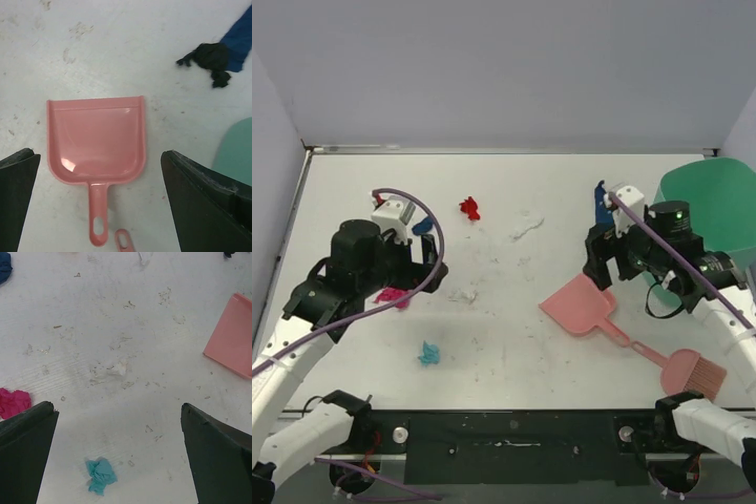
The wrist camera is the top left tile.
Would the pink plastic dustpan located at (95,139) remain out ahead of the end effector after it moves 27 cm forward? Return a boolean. False
